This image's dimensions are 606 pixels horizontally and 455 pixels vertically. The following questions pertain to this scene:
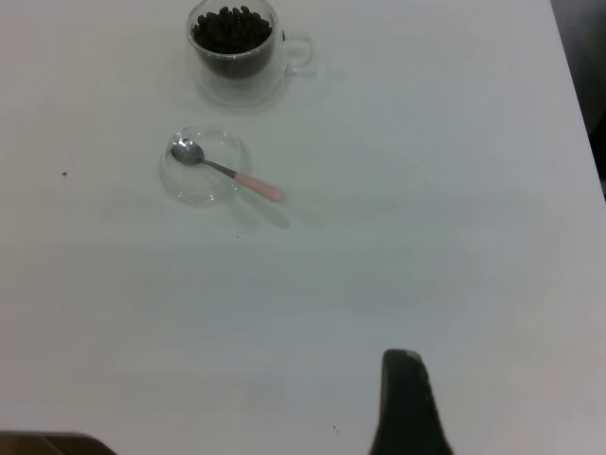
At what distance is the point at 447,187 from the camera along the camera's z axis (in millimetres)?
538

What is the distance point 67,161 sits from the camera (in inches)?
22.03

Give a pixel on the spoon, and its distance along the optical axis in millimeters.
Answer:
(233, 173), 550 millimeters

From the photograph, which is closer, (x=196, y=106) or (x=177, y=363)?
(x=177, y=363)

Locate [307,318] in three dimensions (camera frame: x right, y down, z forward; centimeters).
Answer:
(0.8, 7.1, 48.2)

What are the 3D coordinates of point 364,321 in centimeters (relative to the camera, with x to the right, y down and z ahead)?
(5.5, 7.4, 47.9)

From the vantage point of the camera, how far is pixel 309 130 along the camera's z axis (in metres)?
0.574

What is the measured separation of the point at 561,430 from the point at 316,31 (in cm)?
45.6

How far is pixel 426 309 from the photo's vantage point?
48.3 cm

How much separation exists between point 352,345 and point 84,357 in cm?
21.7

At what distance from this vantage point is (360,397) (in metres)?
0.450

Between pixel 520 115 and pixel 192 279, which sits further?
pixel 520 115

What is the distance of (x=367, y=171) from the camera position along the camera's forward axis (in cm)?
54.9

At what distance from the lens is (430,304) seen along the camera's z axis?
48.5 centimetres

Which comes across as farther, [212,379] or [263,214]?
[263,214]

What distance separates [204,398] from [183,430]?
0.028 meters

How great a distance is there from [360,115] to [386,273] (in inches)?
6.87

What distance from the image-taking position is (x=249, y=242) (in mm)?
516
